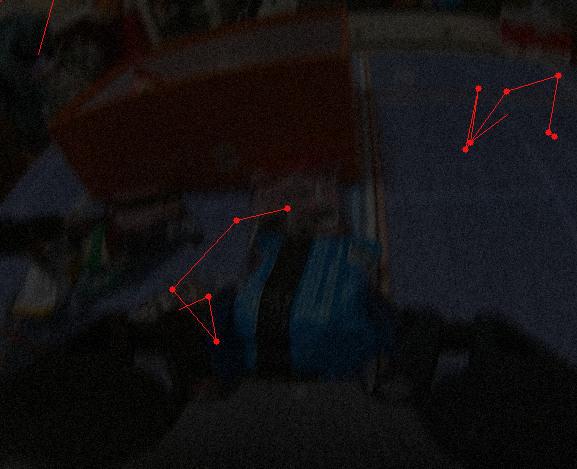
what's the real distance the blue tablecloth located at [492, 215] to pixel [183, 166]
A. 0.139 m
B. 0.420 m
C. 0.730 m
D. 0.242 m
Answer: D
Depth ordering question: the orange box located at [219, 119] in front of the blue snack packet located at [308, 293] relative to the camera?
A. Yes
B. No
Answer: B
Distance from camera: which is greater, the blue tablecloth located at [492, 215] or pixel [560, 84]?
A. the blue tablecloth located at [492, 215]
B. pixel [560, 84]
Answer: B
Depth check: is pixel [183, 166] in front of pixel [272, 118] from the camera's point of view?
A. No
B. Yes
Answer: A
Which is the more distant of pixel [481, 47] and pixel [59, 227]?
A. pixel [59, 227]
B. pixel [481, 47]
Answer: B
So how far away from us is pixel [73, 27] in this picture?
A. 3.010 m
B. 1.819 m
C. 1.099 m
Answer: C
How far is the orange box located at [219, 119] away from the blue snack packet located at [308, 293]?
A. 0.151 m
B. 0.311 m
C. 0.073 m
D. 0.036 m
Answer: A
